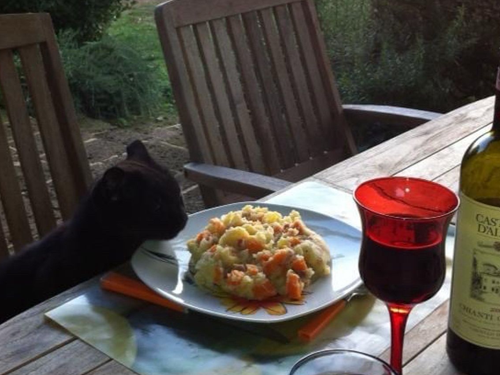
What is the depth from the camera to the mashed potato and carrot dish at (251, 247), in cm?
91.8
